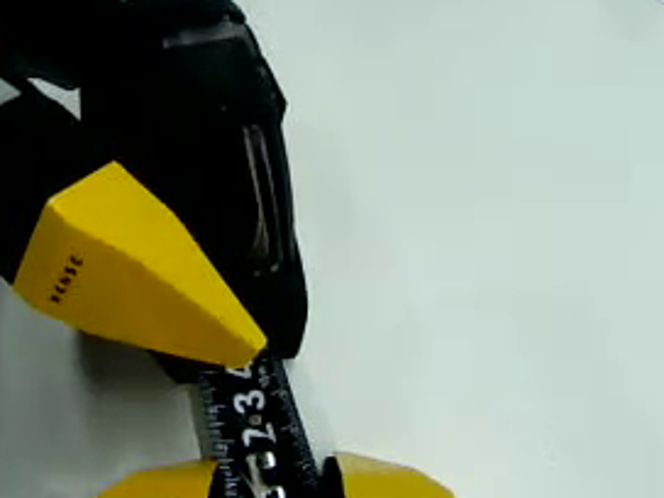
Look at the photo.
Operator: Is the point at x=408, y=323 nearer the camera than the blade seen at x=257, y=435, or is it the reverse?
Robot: The blade seen at x=257, y=435 is in front.
